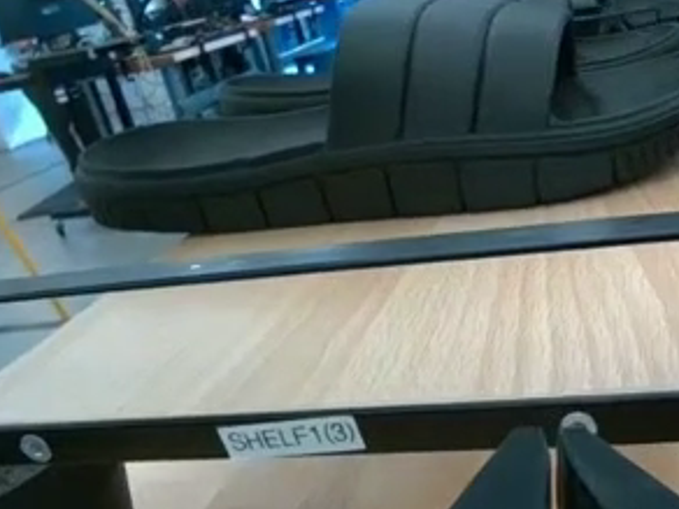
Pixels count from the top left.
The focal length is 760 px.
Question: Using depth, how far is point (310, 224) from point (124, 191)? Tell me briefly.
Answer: Close to 7.8 cm.

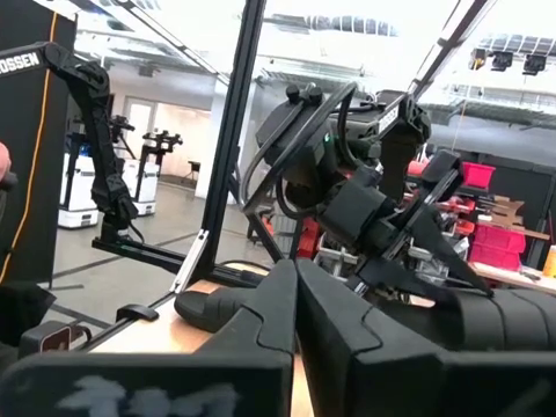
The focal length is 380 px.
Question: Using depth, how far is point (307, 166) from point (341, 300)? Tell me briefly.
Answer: Close to 26.8 cm.

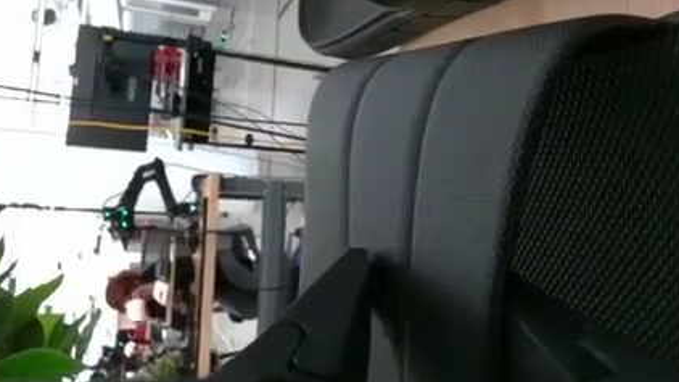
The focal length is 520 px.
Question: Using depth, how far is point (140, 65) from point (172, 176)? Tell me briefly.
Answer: Close to 57.1 cm.

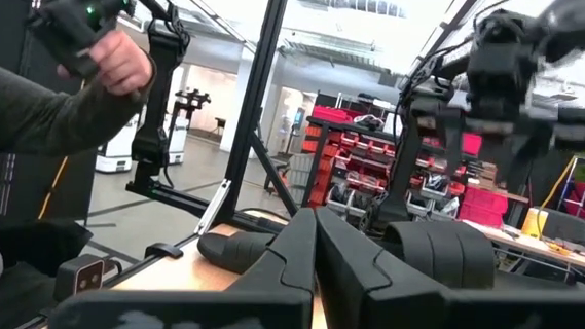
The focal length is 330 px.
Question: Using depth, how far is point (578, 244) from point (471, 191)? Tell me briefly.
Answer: Close to 74.8 cm.

